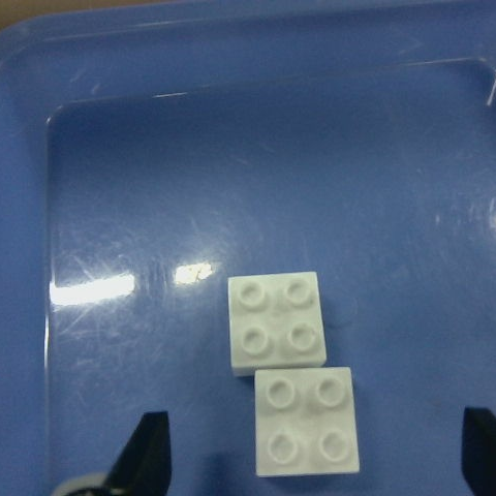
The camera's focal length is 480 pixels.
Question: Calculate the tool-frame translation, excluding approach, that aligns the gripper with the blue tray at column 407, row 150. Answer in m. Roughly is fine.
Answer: Right 0.05 m, up 0.10 m.

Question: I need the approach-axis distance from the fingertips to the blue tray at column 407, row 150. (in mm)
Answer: 66 mm.

